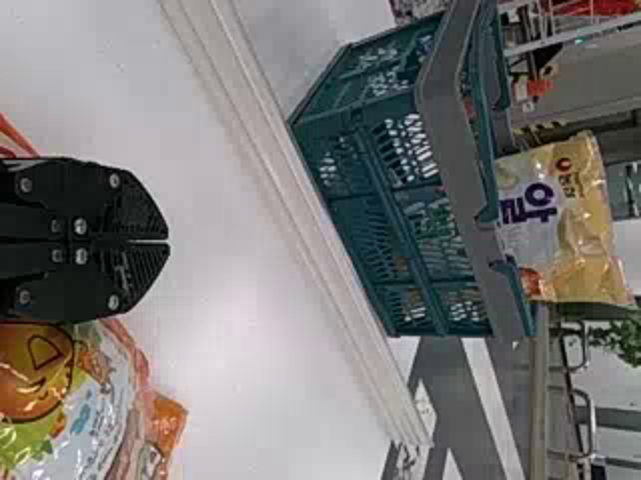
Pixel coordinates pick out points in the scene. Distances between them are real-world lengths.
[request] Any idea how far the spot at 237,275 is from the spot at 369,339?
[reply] roughly 166 mm
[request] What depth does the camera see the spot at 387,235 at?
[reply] roughly 424 mm
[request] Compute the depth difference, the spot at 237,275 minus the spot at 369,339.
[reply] roughly -104 mm
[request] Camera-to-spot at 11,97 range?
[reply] roughly 198 mm
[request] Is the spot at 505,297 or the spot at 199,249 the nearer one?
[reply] the spot at 199,249
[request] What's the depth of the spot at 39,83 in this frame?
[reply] roughly 209 mm
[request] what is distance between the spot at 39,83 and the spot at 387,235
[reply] roughly 306 mm
